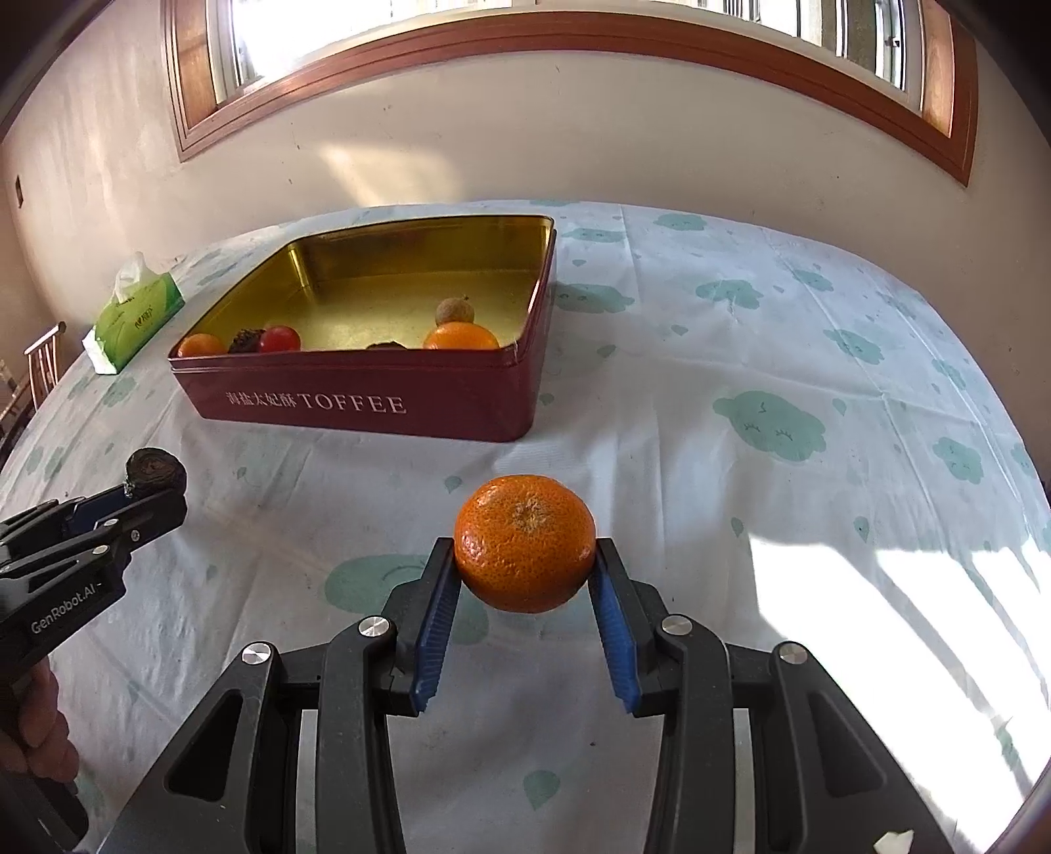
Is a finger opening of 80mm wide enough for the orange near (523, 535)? yes
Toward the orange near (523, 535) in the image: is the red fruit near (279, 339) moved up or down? down
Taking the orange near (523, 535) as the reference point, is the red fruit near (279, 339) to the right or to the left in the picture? left
